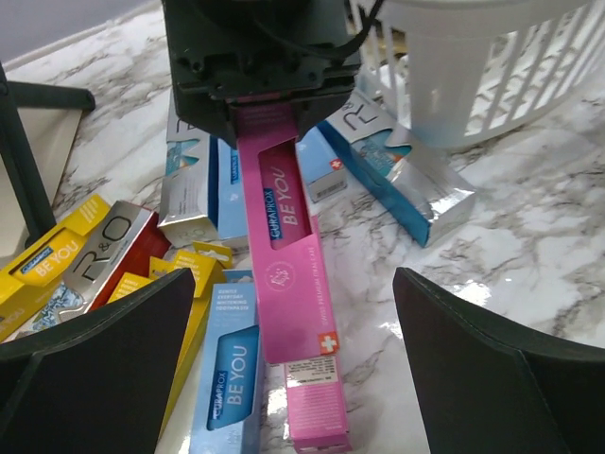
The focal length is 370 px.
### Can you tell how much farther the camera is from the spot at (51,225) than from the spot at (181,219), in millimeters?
51 mm

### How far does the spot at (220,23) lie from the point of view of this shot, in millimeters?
149 mm

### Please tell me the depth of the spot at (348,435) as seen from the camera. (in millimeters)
228 mm

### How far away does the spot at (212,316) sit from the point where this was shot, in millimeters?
277 mm

